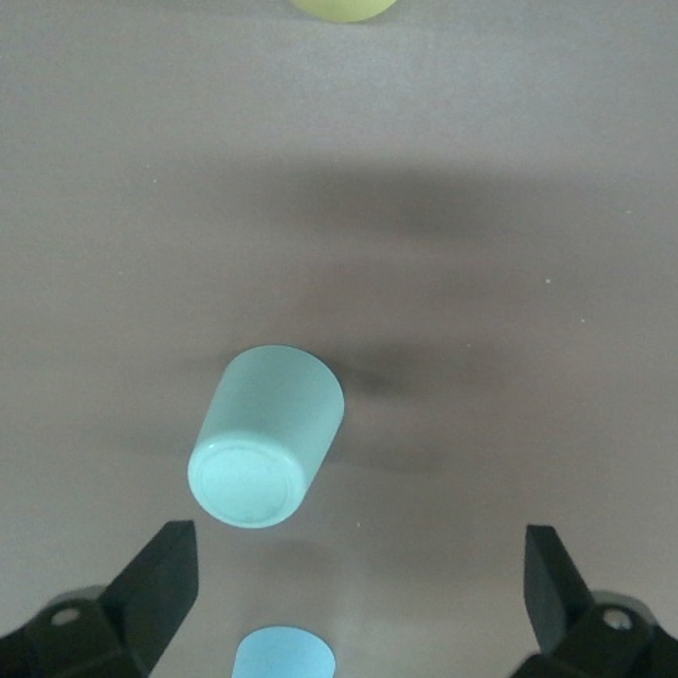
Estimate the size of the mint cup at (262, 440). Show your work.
Physical size ≈ 10.0 cm
Opposite edges: (228, 523), (301, 351)
Apparent size = √((301 - 228)² + (523 - 351)²) = 187 px
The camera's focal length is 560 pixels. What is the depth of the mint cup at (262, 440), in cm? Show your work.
Depth = focal length × physical size / apparent size = 560 × 10.0 / 187 = 29.9 cm
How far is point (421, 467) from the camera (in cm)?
35.6
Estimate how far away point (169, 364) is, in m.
0.33
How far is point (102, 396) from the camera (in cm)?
33.9
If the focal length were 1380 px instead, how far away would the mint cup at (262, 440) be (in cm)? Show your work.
Depth = focal length × physical size / apparent size = 1380 × 10.0 / 187 = 73.8 cm
